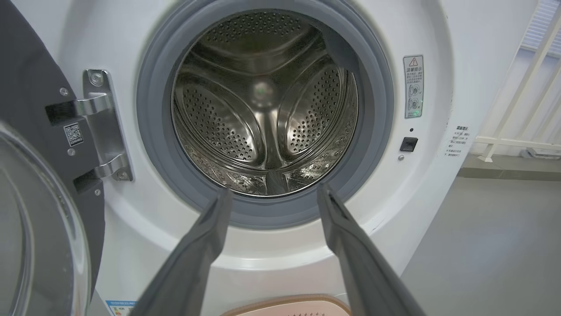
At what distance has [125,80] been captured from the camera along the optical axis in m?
0.215

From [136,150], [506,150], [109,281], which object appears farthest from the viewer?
[506,150]

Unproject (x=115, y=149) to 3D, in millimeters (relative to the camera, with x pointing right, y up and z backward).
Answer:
(-189, 4, -238)

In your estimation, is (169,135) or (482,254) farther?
(482,254)

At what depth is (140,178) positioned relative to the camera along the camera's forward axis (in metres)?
0.265

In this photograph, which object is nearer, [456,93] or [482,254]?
[456,93]

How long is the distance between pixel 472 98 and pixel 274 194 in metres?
0.315

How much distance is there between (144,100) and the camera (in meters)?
0.223

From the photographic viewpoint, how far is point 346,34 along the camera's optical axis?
22.1 cm

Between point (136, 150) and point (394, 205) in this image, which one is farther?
point (394, 205)

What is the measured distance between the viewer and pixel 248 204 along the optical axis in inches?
13.92

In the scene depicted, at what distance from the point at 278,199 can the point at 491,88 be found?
1.092 ft

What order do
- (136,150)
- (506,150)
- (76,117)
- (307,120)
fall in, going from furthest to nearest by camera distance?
(506,150), (307,120), (136,150), (76,117)

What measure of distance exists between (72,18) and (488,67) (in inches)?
17.16

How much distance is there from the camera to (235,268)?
0.341 m

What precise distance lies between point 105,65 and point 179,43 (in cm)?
7.9

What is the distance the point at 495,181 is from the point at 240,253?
142.3 cm

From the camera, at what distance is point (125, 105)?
0.740 ft

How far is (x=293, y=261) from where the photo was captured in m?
0.360

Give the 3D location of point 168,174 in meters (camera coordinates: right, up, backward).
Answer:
(-0.140, -0.027, -0.264)

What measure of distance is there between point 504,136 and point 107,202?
65.88 inches

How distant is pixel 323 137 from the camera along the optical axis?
577 mm

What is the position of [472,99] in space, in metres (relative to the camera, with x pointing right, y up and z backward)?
(0.240, 0.066, -0.258)
